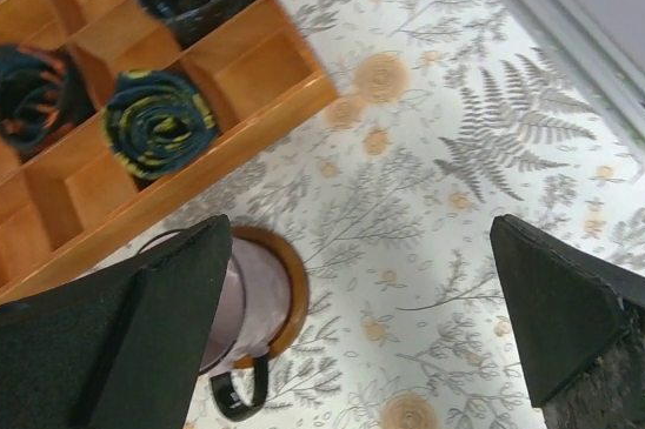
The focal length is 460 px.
Query: Along the gripper's pointing direction, would the wooden compartment box @ (61, 208) lie beyond a 23 cm advance?
Result: Nope.
Query: L/R offset to the wooden compartment box @ (61, 208) from the tips, in centimeters?
Result: 26.2 cm left.
